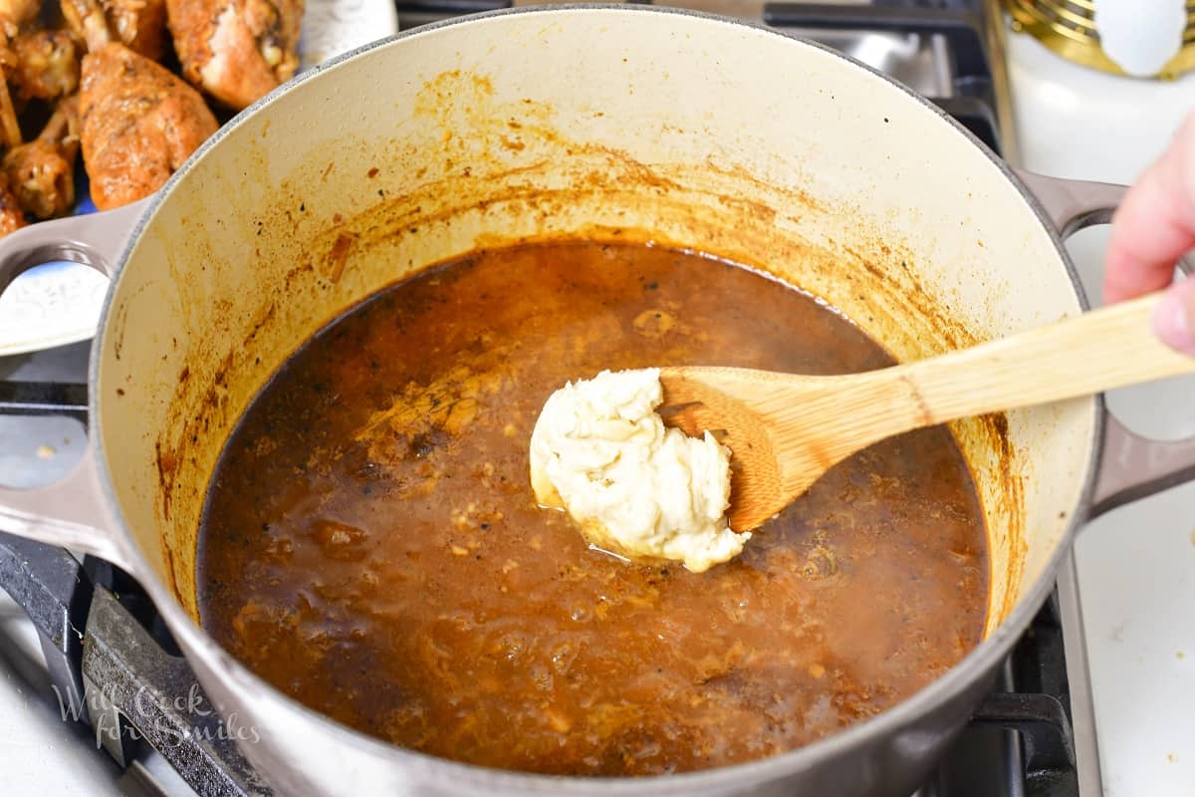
Which is closer to where the photo was taken from, the cream enameled pot interior or the brown sauce in pot?
1) the cream enameled pot interior 2) the brown sauce in pot
=> 2
Which is closer to where the photo was taken from, the surface at <576, 481> or the cooked chicken drumstick at pixel <135, 125>?
1) the surface at <576, 481> 2) the cooked chicken drumstick at pixel <135, 125>
=> 1
What distance separates the surface at <996, 498> from the camera?
1) 5218 mm 2) 516 mm 3) 2412 mm 4) 1115 mm
=> 2
If I'm looking through this camera, how far away is the surface at <968, 305>?
1) 200 mm 2) 530 mm 3) 326 mm 4) 862 mm
=> 2
Range to the surface at <283, 438>?
1) 818 mm 2) 529 mm
=> 2
What is the distance between the surface at <283, 438> and the brown sauce in pot at pixel <509, 591>, measured point to point?
1) 91 mm 2) 143 mm 3) 223 mm
=> 1
Say how far the cream enameled pot interior at pixel <578, 174> is from the surface at <968, 305>.
1) 229 mm 2) 139 mm
=> 2
